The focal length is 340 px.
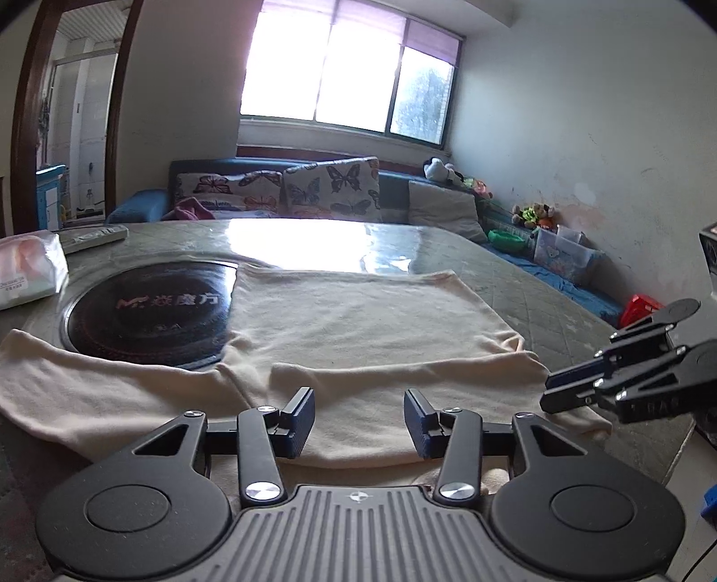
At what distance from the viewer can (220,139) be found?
1645 mm

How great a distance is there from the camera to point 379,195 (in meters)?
2.091

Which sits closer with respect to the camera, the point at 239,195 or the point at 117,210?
the point at 117,210

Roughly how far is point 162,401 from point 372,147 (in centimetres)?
288.3

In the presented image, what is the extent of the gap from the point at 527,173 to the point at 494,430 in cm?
265.4

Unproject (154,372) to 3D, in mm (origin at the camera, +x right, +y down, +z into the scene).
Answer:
(-137, 39, 189)

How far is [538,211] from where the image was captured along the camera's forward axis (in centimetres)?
201.9

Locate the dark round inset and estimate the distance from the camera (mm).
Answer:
[148, 314], 267 mm

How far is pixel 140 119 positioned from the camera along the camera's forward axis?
134.8 centimetres

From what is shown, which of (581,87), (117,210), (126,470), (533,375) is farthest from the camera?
(581,87)

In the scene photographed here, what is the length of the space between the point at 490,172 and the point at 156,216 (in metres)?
2.492

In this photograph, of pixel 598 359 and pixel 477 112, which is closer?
pixel 598 359

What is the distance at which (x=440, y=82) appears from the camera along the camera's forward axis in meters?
2.600

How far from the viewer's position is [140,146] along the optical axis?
1.429 m

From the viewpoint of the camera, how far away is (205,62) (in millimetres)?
1350

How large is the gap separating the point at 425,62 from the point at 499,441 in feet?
11.226

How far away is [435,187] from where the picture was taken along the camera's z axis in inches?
85.81

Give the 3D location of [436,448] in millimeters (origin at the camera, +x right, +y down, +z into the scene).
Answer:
(24, 43, 97)
